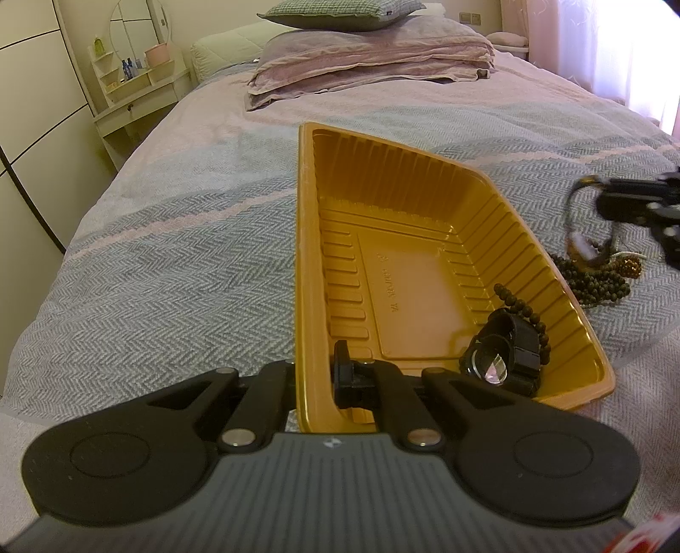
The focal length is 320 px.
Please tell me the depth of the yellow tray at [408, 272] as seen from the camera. 10.1 inches
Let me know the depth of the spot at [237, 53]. 53.1 inches
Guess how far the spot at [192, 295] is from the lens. 12.3 inches
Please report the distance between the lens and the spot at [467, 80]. 28.1 inches
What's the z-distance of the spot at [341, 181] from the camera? 11.4 inches
